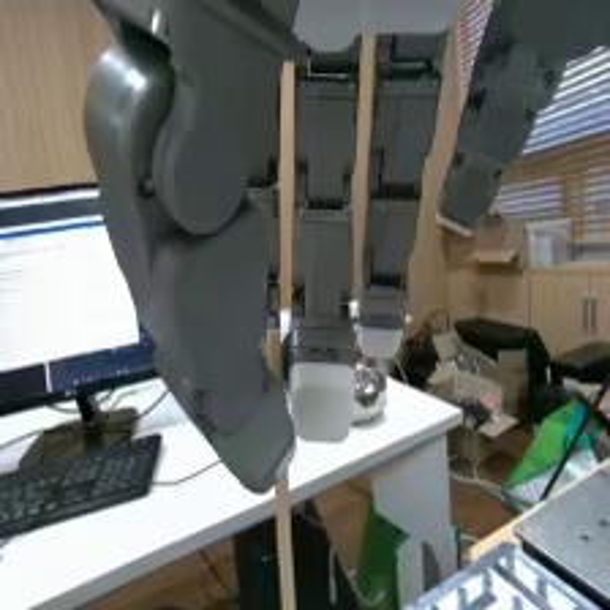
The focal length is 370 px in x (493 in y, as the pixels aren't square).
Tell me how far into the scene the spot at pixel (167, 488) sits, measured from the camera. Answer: That's 57.6 centimetres.
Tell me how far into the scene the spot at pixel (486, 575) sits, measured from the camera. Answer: That's 28.2 centimetres.
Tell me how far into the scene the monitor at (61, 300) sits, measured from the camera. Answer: That's 74.7 centimetres.
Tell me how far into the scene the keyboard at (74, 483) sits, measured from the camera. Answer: That's 59.6 centimetres.
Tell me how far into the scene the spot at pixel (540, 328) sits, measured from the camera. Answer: That's 253.4 centimetres.
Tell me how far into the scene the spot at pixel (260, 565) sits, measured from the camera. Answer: That's 82.4 centimetres.
